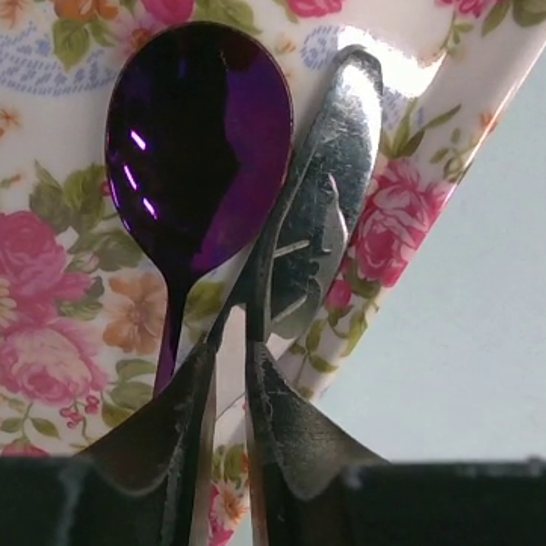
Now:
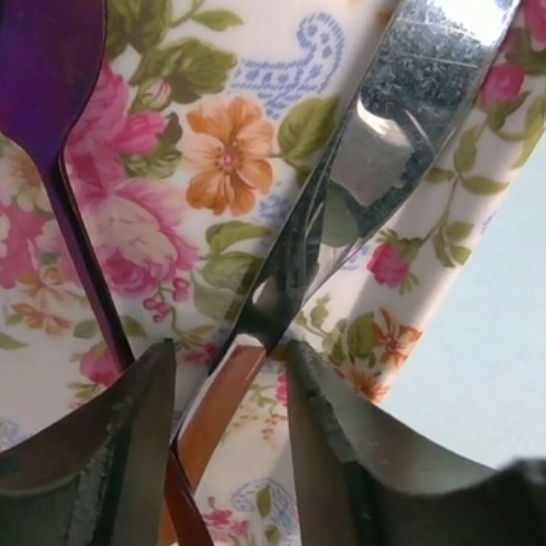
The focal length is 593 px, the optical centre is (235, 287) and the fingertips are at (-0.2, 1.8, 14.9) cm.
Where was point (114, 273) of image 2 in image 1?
[39, 384]
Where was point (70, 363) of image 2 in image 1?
out of view
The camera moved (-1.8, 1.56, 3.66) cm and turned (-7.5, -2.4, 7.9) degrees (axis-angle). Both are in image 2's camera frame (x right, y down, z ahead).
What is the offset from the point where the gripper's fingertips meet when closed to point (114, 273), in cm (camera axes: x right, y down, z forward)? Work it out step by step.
In image 1: (39, 384)
Lens distortion: small
Corrected for the turn = (39, 384) rotated by (7.5, 2.4, -7.9) degrees = (78, 329)
Parallax in y = 329 − 273 = 56 px
Pixels from centre = 329 − 287 = 42 px
Depth = (focal length × move down − pixels from centre × move ahead) ÷ parallax = (593 × 1.56 − 42 × 3.66) ÷ 56 = (925.08 − 153.72) ÷ 56 = 771.36 ÷ 56 = 13.8 cm
Right of the camera = (x − centre x) × depth ÷ focal length = (114 − 235) × 13.8 ÷ 593 = -2.8 cm
Down from the camera = (y − centre y) × depth ÷ focal length = (273 − 287) × 13.8 ÷ 593 = -0.3 cm
Offset = (right, down, depth) − fingertips = (-2.8, -0.3, 13.8) − (-0.2, 1.8, 14.9) = (-2.6, -2.1, -1.1) cm
If I closed now, would that point be between the fingertips? no
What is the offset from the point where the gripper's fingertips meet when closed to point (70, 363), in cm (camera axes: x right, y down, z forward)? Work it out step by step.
In image 1: out of view, so can't triangulate
Estimated depth ≈ 15.5 cm
Right of the camera = (x − centre x) × depth ÷ focal length = (70 − 235) × 15.5 ÷ 593 = -4.3 cm
Down from the camera = (y − centre y) × depth ÷ focal length = (363 − 287) × 15.5 ÷ 593 = 2.0 cm
Offset = (right, down, depth) − fingertips = (-4.3, 2.0, 15.5) − (-0.2, 1.8, 14.9) = (-4.1, 0.2, 0.6) cm
If I closed now, would that point be between the fingertips? maybe
